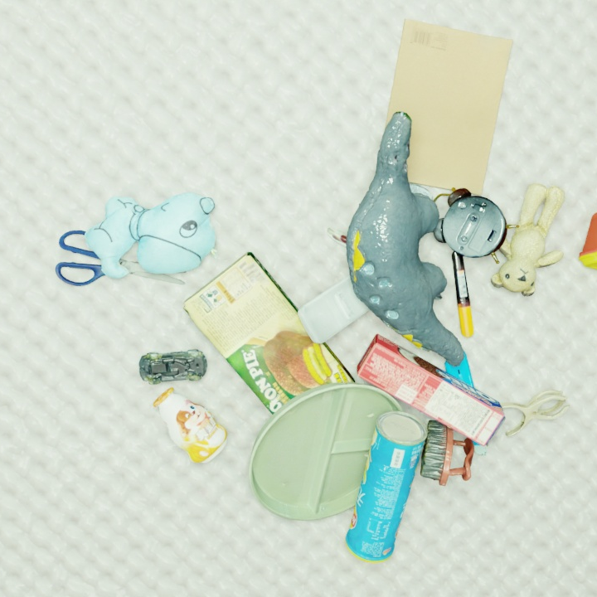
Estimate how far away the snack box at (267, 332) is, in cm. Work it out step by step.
Opposite edges: (244, 254), (349, 382)
Real size across the line of sight: about 22.3 cm
Size in pixels = sqrt((349 - 244)^2 + (382 - 254)^2) = 166 px
Focal length: about 760 px
Depth = focal length * real size / size in pixels = 760 * 22.3 / 166 = 102.1 cm
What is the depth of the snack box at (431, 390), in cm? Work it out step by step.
Opposite edges: (363, 354), (497, 430)
Real size across the line of sight: about 21.2 cm
Size in pixels = sqrt((497 - 363)^2 + (430 - 354)^2) = 154 px
Depth = focal length * real size / size in pixels = 760 * 21.2 / 154 = 104.6 cm
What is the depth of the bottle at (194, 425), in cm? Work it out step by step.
Opposite edges: (159, 395), (218, 454)
Real size across the line of sight: about 11.3 cm
Size in pixels = sqrt((218 - 159)^2 + (454 - 395)^2) = 83 px
Depth = focal length * real size / size in pixels = 760 * 11.3 / 83 = 103.5 cm
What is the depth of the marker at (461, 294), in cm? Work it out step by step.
Opposite edges: (457, 252), (468, 337)
Real size across the line of sight: about 12.0 cm
Size in pixels = sqrt((468 - 457)^2 + (337 - 252)^2) = 86 px
Depth = focal length * real size / size in pixels = 760 * 12.0 / 86 = 106.0 cm
